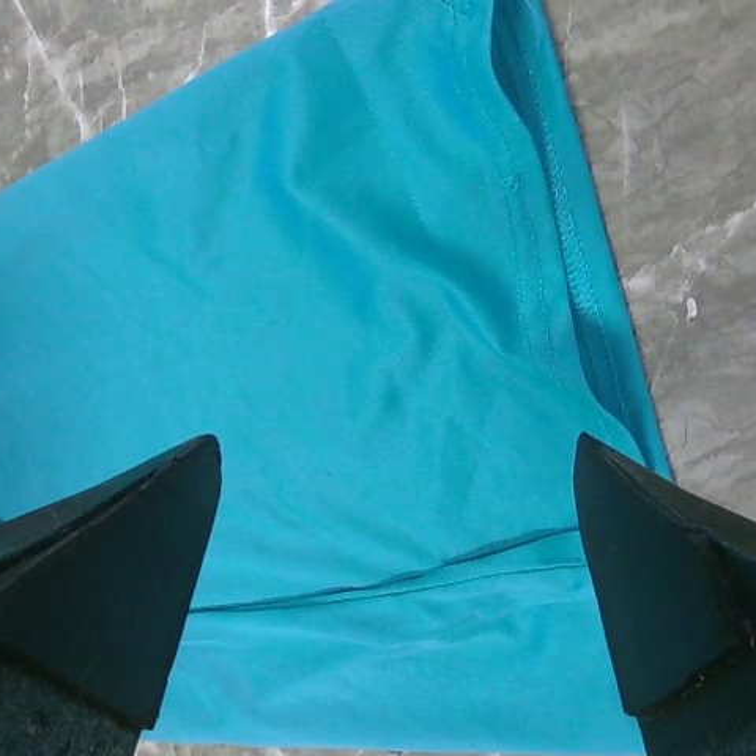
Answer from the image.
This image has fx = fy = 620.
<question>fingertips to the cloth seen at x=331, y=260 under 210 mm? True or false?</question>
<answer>true</answer>
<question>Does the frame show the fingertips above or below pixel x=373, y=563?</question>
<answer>above</answer>
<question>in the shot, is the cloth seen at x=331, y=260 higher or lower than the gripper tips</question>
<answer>higher</answer>
